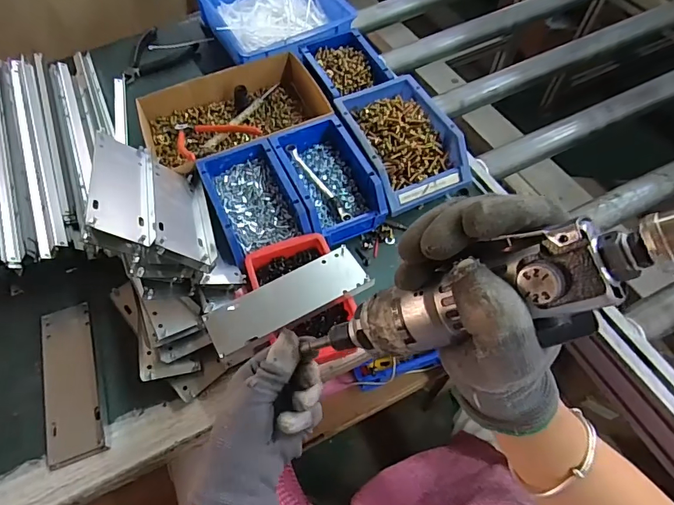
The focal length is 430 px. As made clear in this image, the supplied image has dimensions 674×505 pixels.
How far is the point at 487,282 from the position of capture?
0.199 metres

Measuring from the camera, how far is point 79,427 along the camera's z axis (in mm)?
439

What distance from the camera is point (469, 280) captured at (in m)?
0.202

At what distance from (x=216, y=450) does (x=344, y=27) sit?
66.1 centimetres

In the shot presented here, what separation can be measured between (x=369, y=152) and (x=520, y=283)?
38.6cm

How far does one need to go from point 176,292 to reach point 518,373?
37.8 cm

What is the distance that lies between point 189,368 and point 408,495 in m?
0.479

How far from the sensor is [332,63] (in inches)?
27.07

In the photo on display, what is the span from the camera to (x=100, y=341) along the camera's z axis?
0.499 m

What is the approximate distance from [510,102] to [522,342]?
1.815m

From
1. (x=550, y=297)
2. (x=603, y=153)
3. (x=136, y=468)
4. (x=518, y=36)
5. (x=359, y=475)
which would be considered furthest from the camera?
(x=518, y=36)

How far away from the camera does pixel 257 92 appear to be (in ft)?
2.327

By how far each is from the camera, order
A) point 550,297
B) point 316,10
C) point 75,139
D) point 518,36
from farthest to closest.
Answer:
point 518,36, point 316,10, point 75,139, point 550,297

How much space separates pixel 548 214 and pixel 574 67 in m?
1.826

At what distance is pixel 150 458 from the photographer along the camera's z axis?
431 mm

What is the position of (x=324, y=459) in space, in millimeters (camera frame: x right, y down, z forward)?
(-35, 524, 1100)

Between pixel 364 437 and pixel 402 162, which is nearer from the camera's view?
pixel 402 162

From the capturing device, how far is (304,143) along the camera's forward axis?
2.047ft

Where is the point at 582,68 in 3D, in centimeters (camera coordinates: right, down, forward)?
(93.1, -70.1, 174.4)

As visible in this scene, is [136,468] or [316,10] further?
[316,10]

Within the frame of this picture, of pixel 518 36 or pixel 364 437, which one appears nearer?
pixel 364 437

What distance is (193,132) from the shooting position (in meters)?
0.663

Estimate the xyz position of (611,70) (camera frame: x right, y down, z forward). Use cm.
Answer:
(109.8, -73.4, 184.8)
